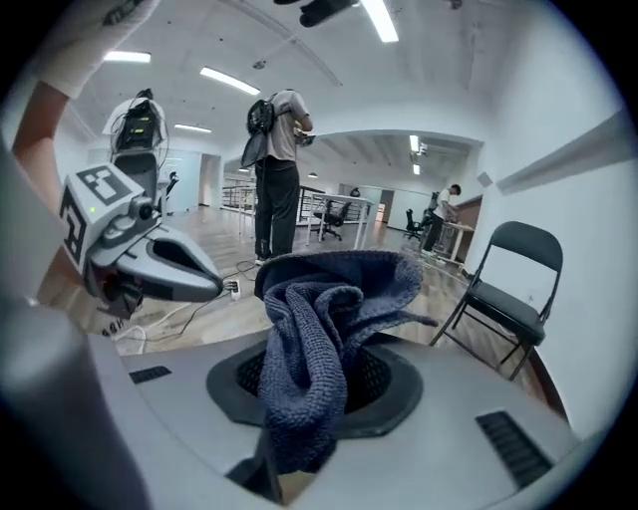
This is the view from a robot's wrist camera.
(1) the depth at the spot at pixel <433, 301>?
Solution: 1.1 m.
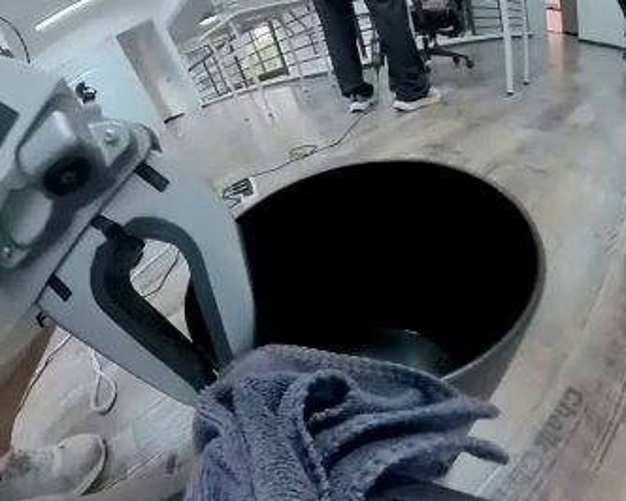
(2) the depth at the spot at pixel <61, 434>?
Solution: 0.4 m.
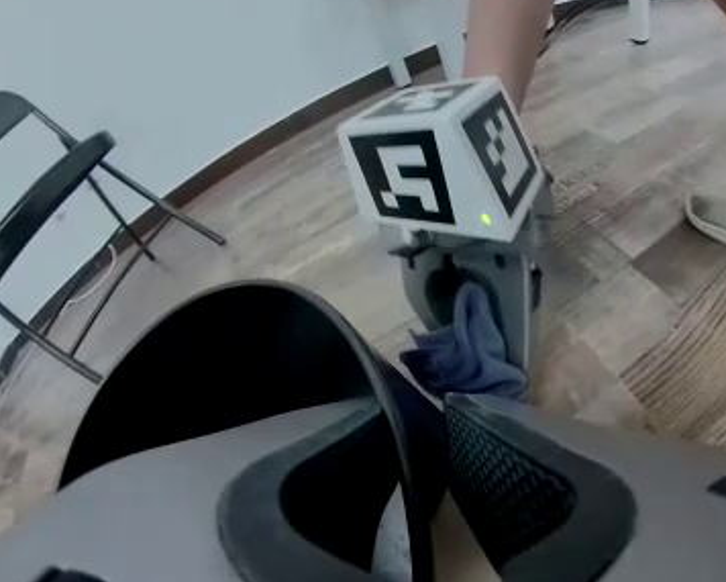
(3) the depth at the spot at pixel <663, 58>?
Solution: 0.5 m.
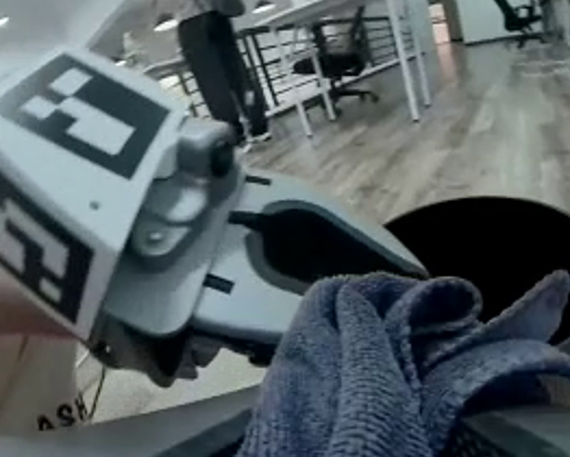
(4) the depth at the spot at pixel <412, 162>?
Solution: 1.2 m.
